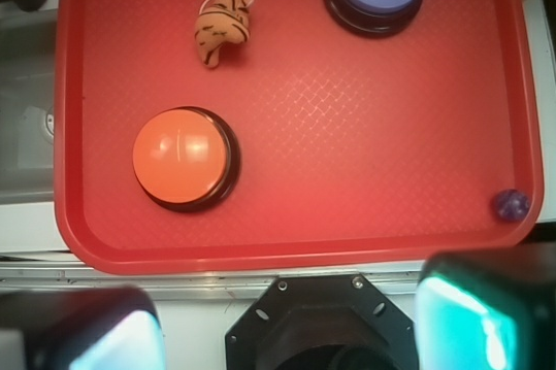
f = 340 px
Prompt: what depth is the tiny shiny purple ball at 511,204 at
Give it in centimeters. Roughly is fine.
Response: 28 centimeters

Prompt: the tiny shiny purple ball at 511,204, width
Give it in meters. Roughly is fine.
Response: 0.03 meters

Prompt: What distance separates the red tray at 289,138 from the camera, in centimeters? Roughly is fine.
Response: 30 centimeters

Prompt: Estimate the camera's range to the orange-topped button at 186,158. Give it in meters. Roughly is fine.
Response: 0.26 meters

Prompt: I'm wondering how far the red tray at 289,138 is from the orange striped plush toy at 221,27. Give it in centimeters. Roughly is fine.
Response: 11 centimeters

